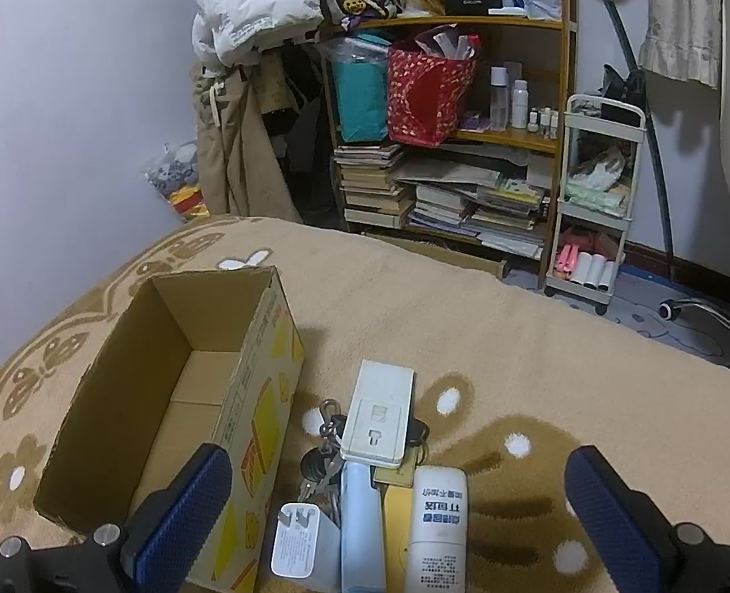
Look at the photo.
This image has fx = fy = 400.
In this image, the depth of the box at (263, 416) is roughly 0.283 m.
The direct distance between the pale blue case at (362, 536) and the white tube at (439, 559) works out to 0.055 m.
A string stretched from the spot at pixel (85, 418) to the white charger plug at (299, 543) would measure 0.196 m.
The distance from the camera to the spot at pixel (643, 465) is 0.251 m.
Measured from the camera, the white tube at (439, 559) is 0.214 m away.
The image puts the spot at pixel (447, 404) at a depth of 0.334 m.
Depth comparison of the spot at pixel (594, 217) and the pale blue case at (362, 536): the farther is the spot at pixel (594, 217).
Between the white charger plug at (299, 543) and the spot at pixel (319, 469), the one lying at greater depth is the spot at pixel (319, 469).
